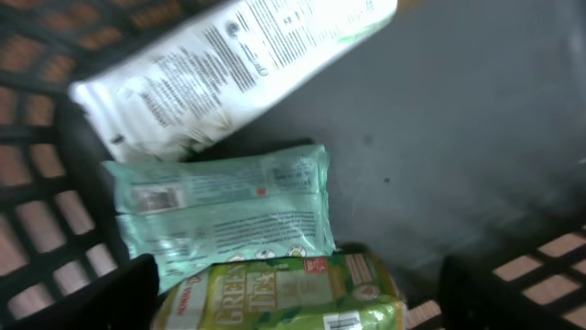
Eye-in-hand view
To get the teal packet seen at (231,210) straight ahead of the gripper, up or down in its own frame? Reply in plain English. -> To aim directly at the teal packet seen at (231,210), the end effector must shift, in its own frame, down.
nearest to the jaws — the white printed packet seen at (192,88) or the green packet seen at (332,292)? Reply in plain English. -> It's the green packet.
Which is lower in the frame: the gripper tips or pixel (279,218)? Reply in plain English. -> In the frame, the gripper tips appear lower than pixel (279,218).
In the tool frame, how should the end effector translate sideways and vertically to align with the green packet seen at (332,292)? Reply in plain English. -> Move 0.9 in to the right and 2.7 in down.
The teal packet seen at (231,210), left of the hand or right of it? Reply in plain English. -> From what I can see, left.
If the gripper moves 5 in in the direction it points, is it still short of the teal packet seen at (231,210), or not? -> No.
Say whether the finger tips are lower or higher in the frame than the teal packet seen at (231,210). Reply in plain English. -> In the frame, the finger tips appear lower than the teal packet seen at (231,210).
